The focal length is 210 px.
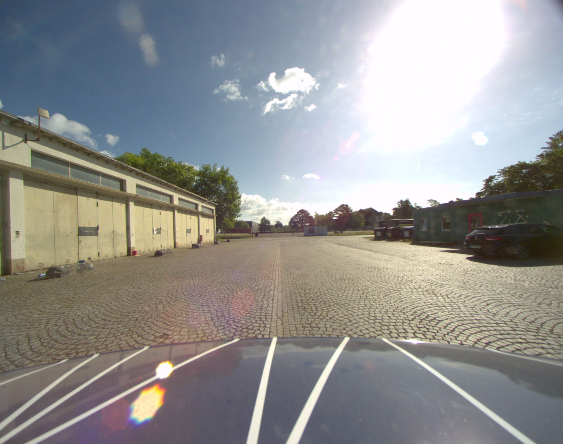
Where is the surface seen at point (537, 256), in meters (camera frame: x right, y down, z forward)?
(10.22, 1.39, 8.81)

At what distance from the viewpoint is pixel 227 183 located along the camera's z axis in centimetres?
3488

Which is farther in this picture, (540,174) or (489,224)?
(540,174)

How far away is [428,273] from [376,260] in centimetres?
362

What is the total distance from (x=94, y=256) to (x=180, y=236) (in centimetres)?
954

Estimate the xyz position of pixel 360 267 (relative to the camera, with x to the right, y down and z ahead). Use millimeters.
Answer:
(3292, 1938, 9002)

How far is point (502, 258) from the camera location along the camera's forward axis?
28.9 ft

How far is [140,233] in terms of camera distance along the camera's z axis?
1451 centimetres

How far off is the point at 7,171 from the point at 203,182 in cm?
2489

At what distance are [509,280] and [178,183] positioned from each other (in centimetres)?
3369

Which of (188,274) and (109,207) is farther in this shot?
(109,207)

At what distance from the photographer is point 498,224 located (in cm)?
1348

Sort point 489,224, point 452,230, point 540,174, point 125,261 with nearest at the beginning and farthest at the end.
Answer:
point 125,261 → point 489,224 → point 452,230 → point 540,174

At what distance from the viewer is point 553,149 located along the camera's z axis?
29.1m

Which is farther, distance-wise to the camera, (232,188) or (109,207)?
(232,188)

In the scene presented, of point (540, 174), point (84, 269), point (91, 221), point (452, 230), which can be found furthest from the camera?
point (540, 174)

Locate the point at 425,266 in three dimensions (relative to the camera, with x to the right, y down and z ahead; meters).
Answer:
(6.16, 1.93, 9.31)

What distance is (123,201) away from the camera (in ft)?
42.6

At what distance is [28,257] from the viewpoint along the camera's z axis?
7844 mm

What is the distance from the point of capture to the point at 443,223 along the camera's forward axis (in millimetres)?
17769

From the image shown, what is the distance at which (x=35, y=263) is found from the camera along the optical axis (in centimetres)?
805

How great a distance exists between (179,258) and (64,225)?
526 centimetres

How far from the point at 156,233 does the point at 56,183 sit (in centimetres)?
775
